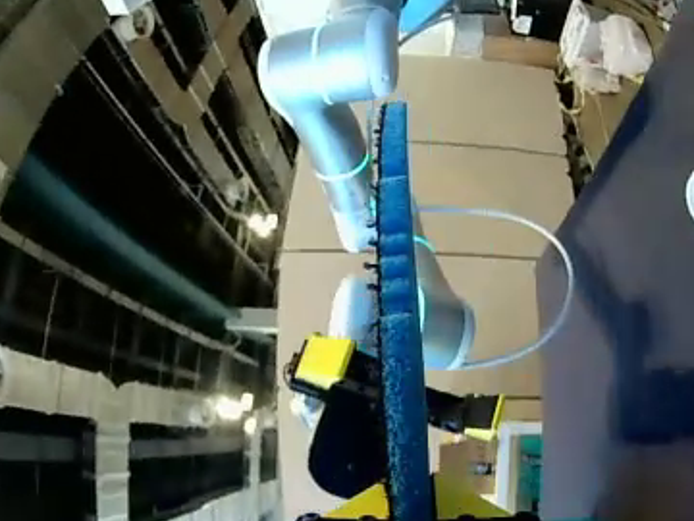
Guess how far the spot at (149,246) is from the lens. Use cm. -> approx. 494.9 centimetres
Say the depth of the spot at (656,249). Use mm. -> approx. 436 millimetres
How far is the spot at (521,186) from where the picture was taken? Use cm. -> approx. 240.6 centimetres
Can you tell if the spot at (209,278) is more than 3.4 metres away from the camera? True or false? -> true
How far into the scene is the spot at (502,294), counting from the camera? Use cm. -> approx. 220.0 centimetres
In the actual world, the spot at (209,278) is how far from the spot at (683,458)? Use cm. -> approx. 685.2 centimetres
